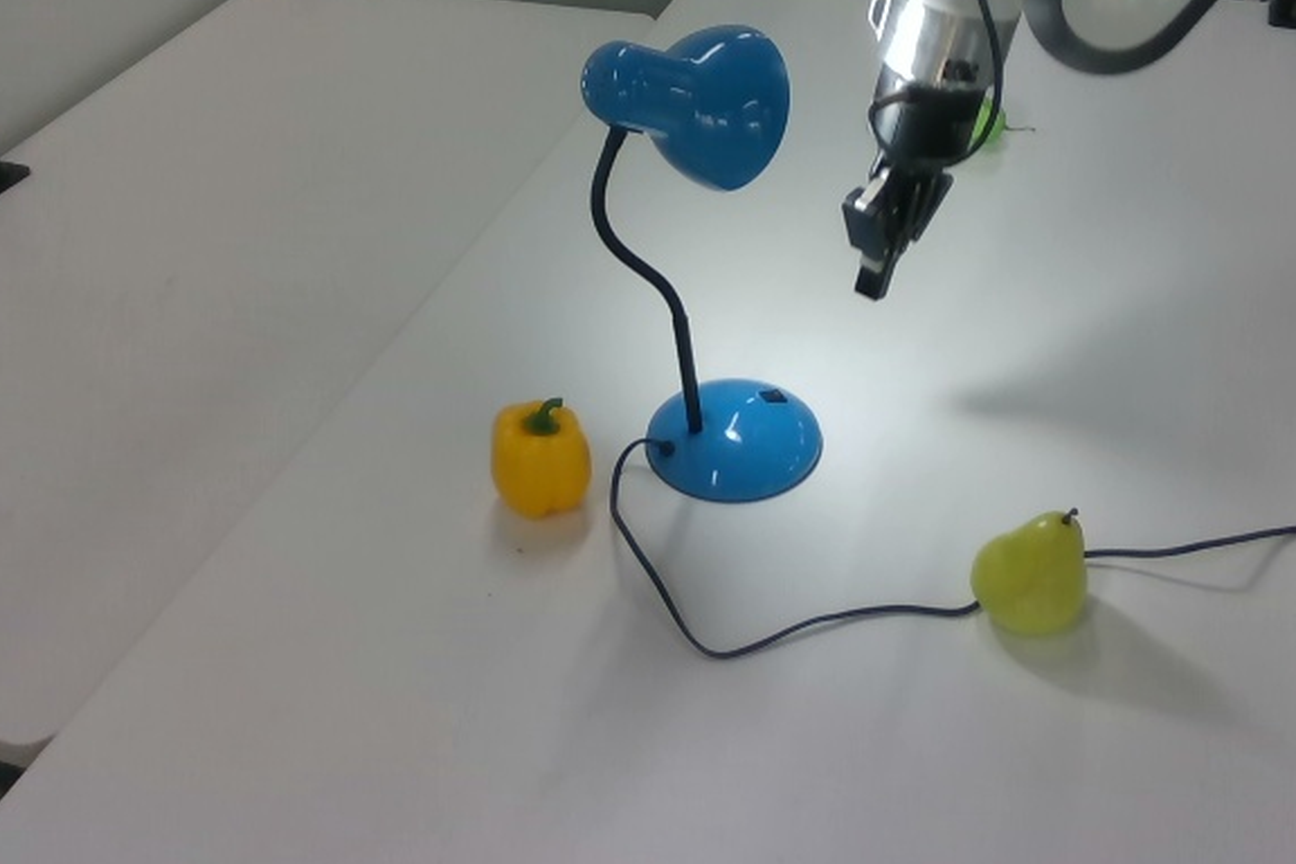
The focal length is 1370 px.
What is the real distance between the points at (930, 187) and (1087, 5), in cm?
22.9
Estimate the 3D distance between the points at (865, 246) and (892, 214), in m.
0.030
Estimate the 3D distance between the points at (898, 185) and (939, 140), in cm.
4.4
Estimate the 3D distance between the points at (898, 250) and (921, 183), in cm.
6.5
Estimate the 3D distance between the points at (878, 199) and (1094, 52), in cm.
20.3
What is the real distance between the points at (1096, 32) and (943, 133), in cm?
16.4
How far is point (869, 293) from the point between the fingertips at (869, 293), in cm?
1.4
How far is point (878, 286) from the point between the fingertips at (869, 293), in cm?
1.6
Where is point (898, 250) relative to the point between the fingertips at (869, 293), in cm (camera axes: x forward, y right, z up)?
-2.3, 1.9, 3.1
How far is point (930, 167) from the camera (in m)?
0.997
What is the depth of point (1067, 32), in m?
0.804
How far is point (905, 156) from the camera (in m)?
0.949
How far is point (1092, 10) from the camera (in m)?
0.788
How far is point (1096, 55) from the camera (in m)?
0.807
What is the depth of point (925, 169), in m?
0.991
